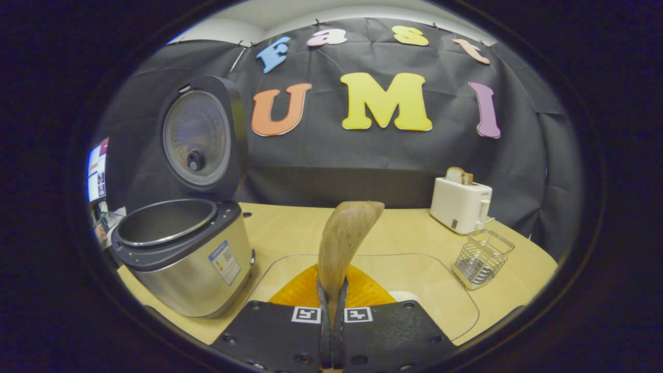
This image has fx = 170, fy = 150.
Tell me which of the spot at 261,189 and the spot at 426,167 sits nearer to the lens. Use a full sentence.
The nearer to the camera, of the spot at 261,189 and the spot at 426,167, is the spot at 426,167.
How far back from the lens is the spot at 261,109? [cm] Roughly is fine. Use a full sentence.
The estimated depth of the spot at 261,109 from the camera is 68 cm.
Estimate the camera's range to the spot at 441,185. [cm] Roughly is fine. Use a full sentence.
The camera sees the spot at 441,185 at a depth of 49 cm.
Roughly how far is the spot at 441,185 from the spot at 424,264 in the actual scene? [cm] Roughly is fine. Use a full sentence.
As the crow flies, the spot at 441,185 to the spot at 424,264 is 35 cm.
What distance is the spot at 442,135 from the camera at? [cm] Roughly is fine. Use a full sentence.
Along the camera's viewing axis, the spot at 442,135 is 50 cm out.
Is the spot at 424,264 more in the foreground than the spot at 279,159?
Yep
The spot at 261,189 and the spot at 279,159: distance? [cm] Roughly is fine. Use a full sentence.
Between the spot at 261,189 and the spot at 279,159, the distance is 20 cm.
distance the spot at 261,109 and the spot at 442,135
[cm] Roughly is fine. Use a full sentence.
From the spot at 261,109 to the spot at 442,135 it is 82 cm.
